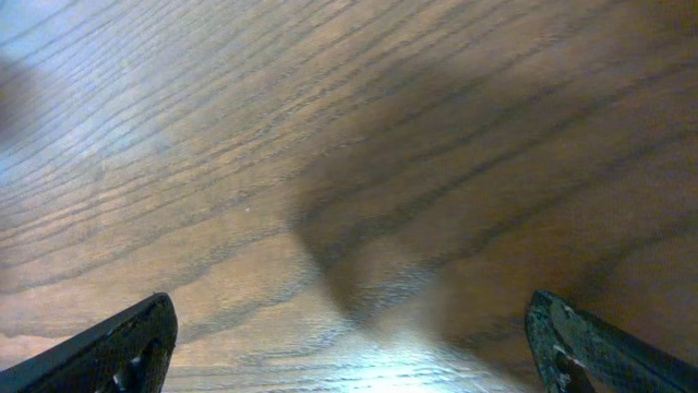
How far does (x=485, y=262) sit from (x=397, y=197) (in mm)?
34

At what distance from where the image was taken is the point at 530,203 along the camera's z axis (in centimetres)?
10.2

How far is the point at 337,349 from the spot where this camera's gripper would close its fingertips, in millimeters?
34

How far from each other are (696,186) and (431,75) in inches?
2.99

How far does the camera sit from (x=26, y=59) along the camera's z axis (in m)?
0.249

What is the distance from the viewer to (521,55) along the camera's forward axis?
0.350 ft

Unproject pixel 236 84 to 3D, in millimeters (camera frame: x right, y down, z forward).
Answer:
(-49, -49, 157)

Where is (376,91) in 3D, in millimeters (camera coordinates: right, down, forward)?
(11, -37, 127)

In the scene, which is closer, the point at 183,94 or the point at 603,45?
the point at 603,45

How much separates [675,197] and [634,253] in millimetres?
17

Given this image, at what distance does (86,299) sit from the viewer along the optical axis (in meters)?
0.189

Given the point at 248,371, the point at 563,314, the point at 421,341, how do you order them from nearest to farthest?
1. the point at 563,314
2. the point at 421,341
3. the point at 248,371

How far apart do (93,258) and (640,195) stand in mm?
238

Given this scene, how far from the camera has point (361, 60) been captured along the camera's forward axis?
5.15 inches

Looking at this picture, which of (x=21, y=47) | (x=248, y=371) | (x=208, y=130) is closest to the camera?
(x=248, y=371)

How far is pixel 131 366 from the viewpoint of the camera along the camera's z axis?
3.18 inches

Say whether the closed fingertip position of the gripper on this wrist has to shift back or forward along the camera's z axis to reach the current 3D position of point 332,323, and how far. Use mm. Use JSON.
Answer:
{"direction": "forward", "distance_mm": 30}

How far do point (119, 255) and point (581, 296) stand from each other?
0.200 m

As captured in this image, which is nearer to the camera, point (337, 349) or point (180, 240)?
point (337, 349)

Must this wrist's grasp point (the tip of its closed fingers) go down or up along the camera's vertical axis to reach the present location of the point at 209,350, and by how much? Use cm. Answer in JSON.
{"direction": "down", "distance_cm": 3.1}

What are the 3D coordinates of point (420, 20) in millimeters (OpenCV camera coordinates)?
(26, -61, 122)

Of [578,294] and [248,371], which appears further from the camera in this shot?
[248,371]

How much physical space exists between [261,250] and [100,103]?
14.5 centimetres

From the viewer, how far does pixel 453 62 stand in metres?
0.116

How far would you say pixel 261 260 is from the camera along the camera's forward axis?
0.141m

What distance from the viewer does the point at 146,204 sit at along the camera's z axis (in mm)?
176

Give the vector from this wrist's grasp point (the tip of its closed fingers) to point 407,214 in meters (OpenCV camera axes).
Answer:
(0.021, -0.028, 0.022)
